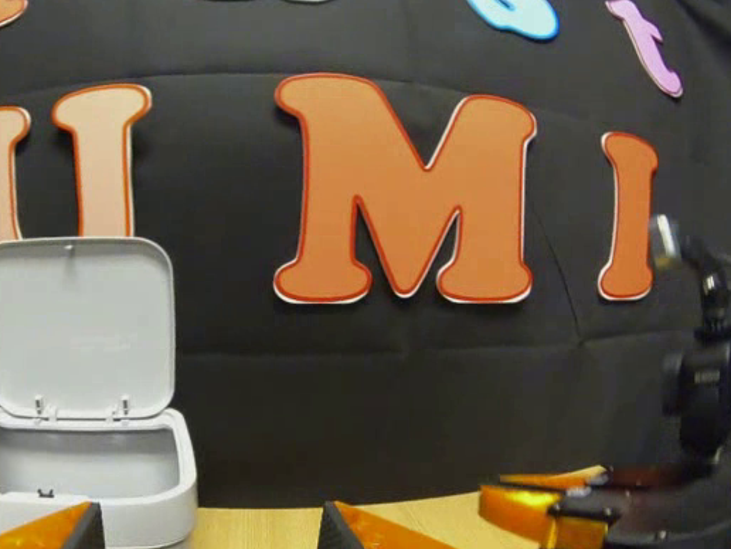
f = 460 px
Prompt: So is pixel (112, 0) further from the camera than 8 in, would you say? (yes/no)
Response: yes

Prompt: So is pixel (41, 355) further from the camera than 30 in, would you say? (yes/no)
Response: no

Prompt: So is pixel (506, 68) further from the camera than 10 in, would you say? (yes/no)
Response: yes

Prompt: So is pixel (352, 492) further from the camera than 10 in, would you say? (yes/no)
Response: yes

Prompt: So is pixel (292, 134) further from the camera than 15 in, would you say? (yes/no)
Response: yes

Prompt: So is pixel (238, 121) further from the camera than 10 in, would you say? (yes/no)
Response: yes

